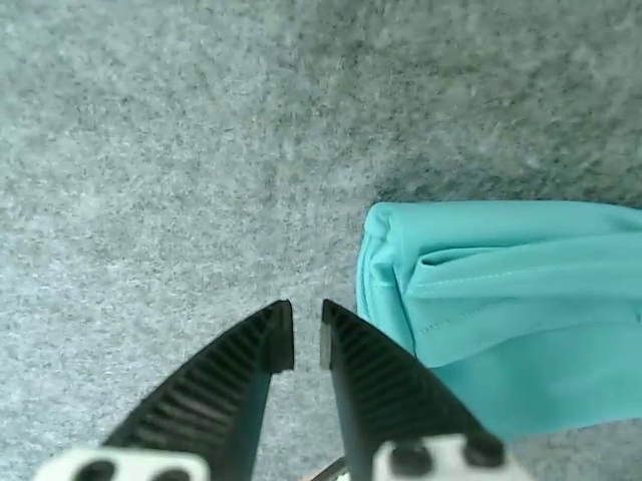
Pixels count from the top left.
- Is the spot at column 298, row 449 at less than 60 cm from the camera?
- Yes.
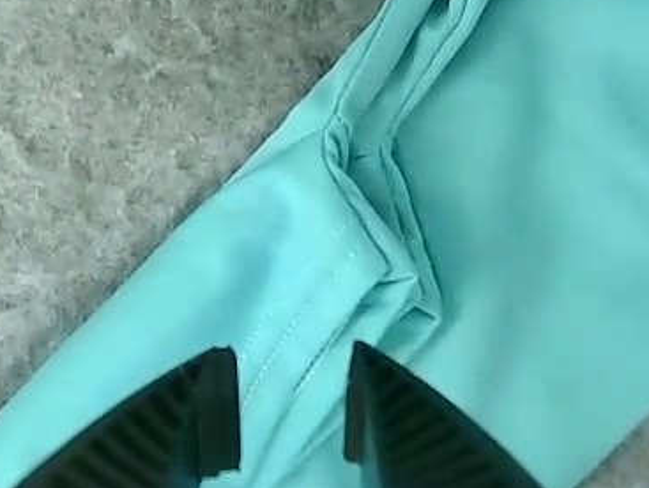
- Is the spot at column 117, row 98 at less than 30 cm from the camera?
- Yes.
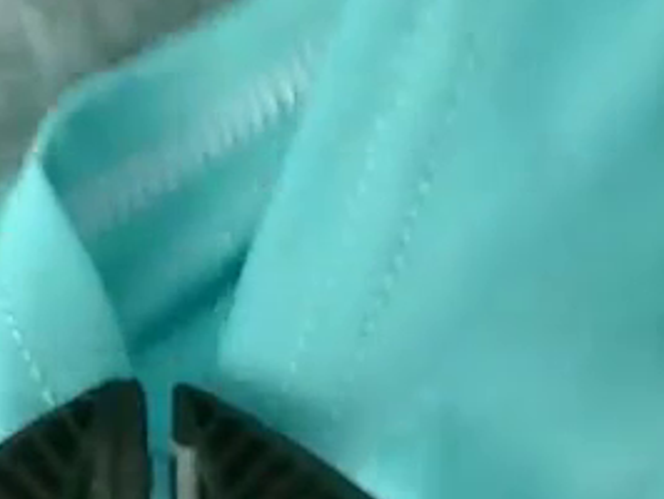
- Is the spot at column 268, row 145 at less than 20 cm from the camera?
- Yes.
